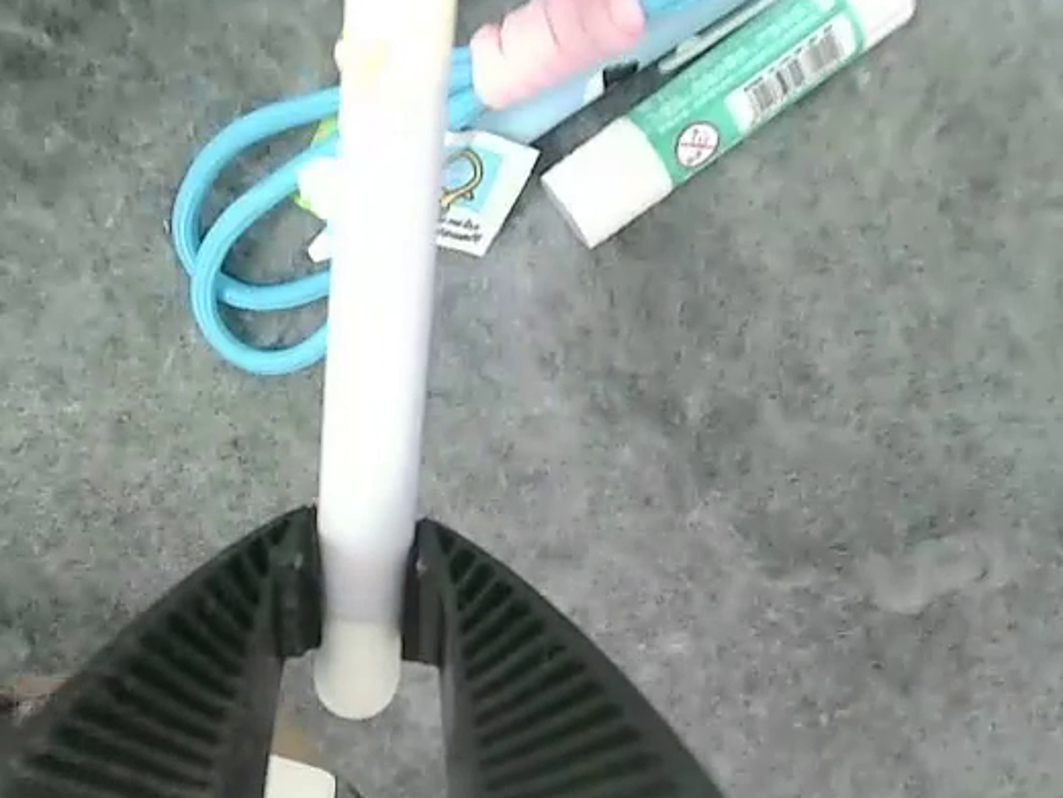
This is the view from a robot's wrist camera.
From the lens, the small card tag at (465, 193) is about 0.20 m away.
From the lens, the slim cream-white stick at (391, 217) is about 0.11 m away.
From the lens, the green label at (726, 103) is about 0.19 m away.
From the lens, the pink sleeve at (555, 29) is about 0.16 m away.
